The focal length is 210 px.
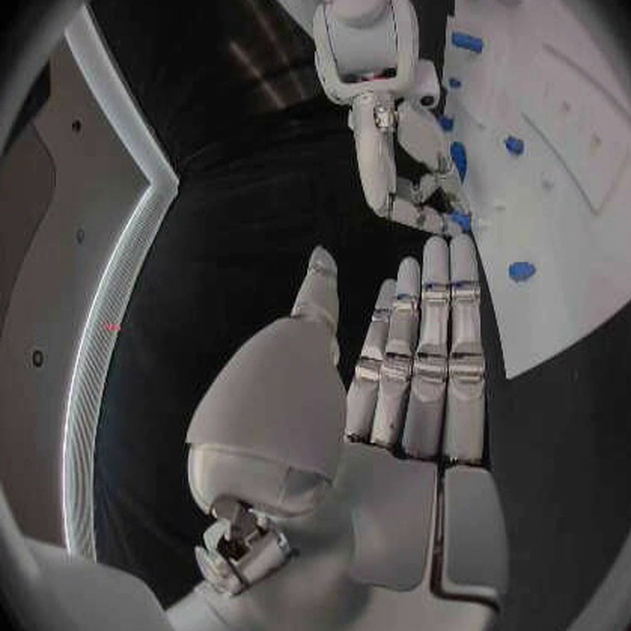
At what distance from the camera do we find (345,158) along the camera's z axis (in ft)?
3.552

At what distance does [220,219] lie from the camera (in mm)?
1124

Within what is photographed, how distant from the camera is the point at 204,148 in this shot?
1295 mm

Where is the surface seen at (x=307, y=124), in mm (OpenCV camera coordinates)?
(-71, -1114, 1264)

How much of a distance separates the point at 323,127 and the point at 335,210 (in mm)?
696

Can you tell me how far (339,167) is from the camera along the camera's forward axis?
1.062m

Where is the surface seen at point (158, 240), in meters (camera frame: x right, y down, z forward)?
(-1.137, -0.438, 1.217)

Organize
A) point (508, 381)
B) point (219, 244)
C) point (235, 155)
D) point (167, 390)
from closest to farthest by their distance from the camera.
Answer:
point (508, 381) < point (167, 390) < point (219, 244) < point (235, 155)

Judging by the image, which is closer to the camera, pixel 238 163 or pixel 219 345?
pixel 219 345

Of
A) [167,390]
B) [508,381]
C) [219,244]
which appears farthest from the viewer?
[219,244]

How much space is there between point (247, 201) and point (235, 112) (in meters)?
0.641

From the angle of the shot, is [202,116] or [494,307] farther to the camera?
[202,116]

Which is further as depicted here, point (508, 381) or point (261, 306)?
point (261, 306)

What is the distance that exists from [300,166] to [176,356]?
1.075 metres

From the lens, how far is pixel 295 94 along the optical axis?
110.7 cm

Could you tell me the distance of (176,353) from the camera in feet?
2.715

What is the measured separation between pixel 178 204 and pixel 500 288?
184.5 centimetres

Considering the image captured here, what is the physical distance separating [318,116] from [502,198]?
60.34 inches

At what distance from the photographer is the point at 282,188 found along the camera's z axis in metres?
1.095

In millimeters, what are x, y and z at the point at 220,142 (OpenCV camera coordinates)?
(-746, -1068, 1297)

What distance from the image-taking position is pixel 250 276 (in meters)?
0.917

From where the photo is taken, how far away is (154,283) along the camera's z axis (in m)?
1.060

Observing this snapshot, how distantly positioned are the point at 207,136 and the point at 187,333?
1.230 m
